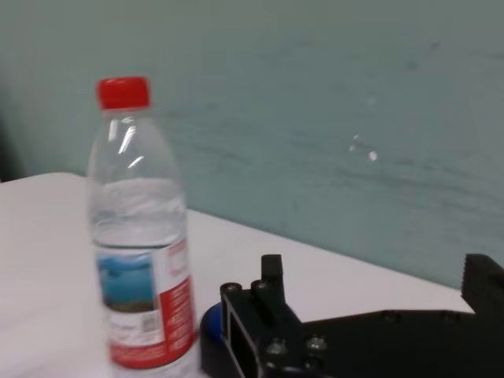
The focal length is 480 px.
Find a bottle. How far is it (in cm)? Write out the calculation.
Location: (142, 235)
Opposite edges: (90, 229), (186, 220)
Apparent size = √((186 - 90)² + (229 - 220)²) = 96 px
Physical size ≈ 6.2 cm
Depth = focal length × physical size / apparent size = 480 × 6.2 / 96 = 31.0 cm
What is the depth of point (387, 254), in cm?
53.3
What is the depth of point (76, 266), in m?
0.57
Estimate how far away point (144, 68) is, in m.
0.74
